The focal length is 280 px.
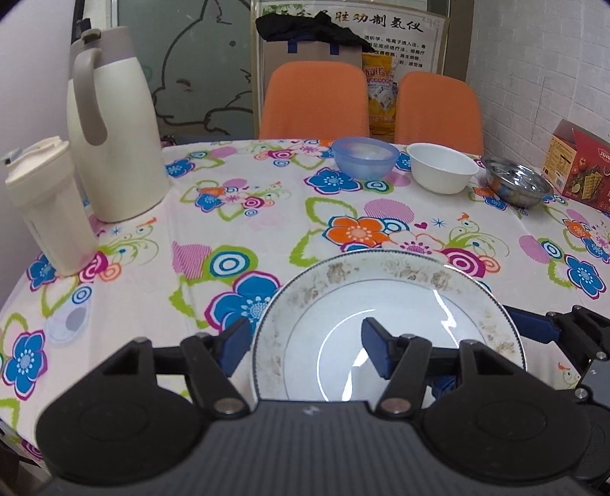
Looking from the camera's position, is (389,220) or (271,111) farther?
(271,111)

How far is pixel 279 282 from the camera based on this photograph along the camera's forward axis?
0.247 meters

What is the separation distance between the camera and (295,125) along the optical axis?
87.8cm

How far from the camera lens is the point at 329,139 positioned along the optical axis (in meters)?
0.888

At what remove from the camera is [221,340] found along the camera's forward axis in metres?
0.109

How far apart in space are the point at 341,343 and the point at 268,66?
1.202 metres

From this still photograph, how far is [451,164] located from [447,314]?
12.41 inches

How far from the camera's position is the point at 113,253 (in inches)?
10.50

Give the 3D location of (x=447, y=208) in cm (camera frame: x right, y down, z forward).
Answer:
(17.9, -6.1, 35.1)

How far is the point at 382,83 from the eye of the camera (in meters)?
1.108

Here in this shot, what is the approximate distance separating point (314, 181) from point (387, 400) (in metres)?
0.359

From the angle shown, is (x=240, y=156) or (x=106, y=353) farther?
(x=240, y=156)

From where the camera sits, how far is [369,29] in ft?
3.326

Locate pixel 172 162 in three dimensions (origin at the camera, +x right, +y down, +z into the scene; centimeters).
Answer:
(-26.1, -16.7, 45.6)

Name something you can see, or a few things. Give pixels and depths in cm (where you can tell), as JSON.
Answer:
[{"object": "red cracker box", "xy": [583, 168]}, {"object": "steel bowl", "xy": [516, 185], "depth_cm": 33.5}, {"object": "gold-rimmed plate", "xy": [385, 305], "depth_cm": 20.1}, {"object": "white bowl", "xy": [442, 168]}, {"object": "floral tablecloth", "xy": [266, 213], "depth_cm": 32.7}, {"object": "cream tumbler", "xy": [45, 206]}]

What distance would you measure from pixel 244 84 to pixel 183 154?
1022 mm

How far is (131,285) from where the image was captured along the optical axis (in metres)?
0.232

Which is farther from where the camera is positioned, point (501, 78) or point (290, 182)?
point (501, 78)
